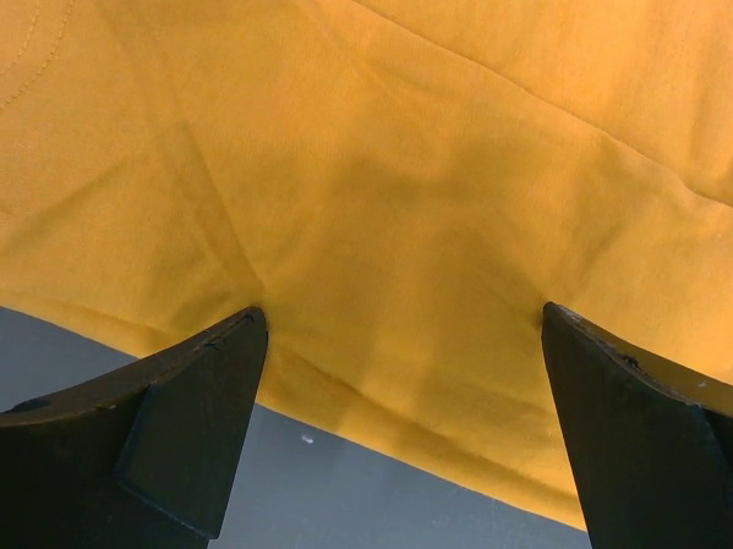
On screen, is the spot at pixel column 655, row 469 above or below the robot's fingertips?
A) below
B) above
A) below

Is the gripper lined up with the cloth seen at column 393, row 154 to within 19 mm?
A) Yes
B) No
B) No

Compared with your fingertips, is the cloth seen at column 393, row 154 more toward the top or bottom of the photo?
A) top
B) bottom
A) top

